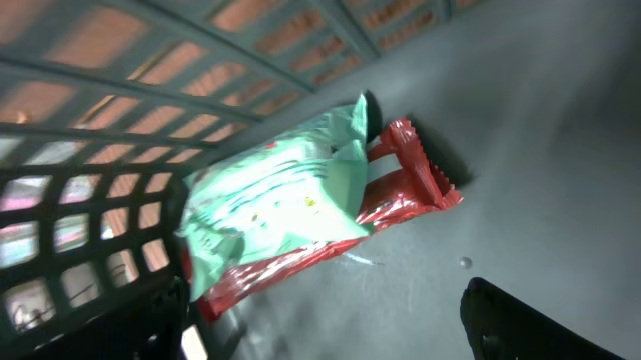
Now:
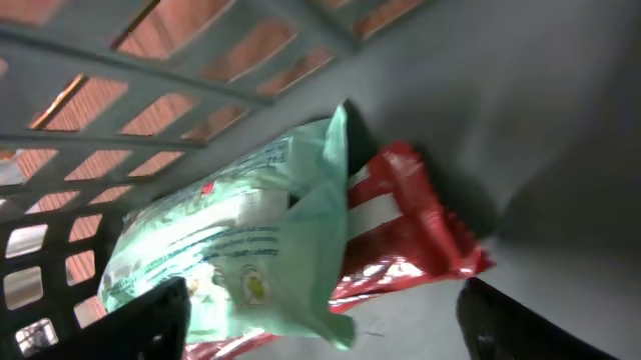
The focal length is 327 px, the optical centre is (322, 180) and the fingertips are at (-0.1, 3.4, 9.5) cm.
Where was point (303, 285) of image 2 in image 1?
[341, 202]
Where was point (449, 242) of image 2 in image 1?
[432, 184]
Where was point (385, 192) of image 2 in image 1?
[390, 152]
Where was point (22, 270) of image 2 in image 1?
[116, 209]
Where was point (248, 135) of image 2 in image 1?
[296, 114]
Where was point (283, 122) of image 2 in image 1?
[322, 106]
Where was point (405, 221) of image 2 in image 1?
[403, 172]
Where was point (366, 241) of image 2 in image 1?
[377, 185]
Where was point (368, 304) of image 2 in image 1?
[375, 239]
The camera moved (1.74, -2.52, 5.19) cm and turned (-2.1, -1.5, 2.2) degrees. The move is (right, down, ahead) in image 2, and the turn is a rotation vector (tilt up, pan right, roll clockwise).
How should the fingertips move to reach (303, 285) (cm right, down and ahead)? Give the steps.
Same point in image 1: (341, 202)
Lens distortion: small
With the camera's turn undone = (341, 202) rotated by (2.1, 1.5, -2.2) degrees = (350, 189)
Disparity in y = 189 - 285 = -96 px
Pixels from centre = 189 - 180 = 9 px
Depth = (focal length * move down - pixels from centre * move ahead) / disparity = (327 * (-2.52) - 9 * 5.19) / (-96) = (-824.04 - 46.71) / (-96) = -870.75 / (-96) = 9.1 cm
Right of the camera = (x - centre x) * depth / focal length = (303 - 322) * 9.1 / 327 = -0.5 cm
Down from the camera = (y - centre y) * depth / focal length = (285 - 180) * 9.1 / 327 = 2.9 cm
Offset = (right, down, depth) - fingertips = (-0.5, 2.9, 9.1) - (-0.1, 3.4, 9.5) = (-0.4, -0.5, -0.4) cm
Between the fingers? yes
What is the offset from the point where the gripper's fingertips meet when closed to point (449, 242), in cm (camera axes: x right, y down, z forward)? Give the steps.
Same point in image 1: (432, 184)
Lens distortion: small
With the camera's turn undone = (432, 184) rotated by (2.1, 1.5, -2.2) degrees = (442, 168)
Disparity in y = 168 - 242 = -74 px
Pixels from centre = 168 - 180 = -12 px
Depth = (focal length * move down - pixels from centre * move ahead) / disparity = (327 * (-2.52) - (-12) * 5.19) / (-74) = (-824.04 - (-62.28)) / (-74) = -761.76 / (-74) = 10.3 cm
Right of the camera = (x - centre x) * depth / focal length = (449 - 322) * 10.3 / 327 = 4.0 cm
Down from the camera = (y - centre y) * depth / focal length = (242 - 180) * 10.3 / 327 = 2.0 cm
Offset = (right, down, depth) - fingertips = (4.0, 2.0, 10.3) - (-0.1, 3.4, 9.5) = (4.1, -1.4, 0.8) cm
Between the fingers? maybe
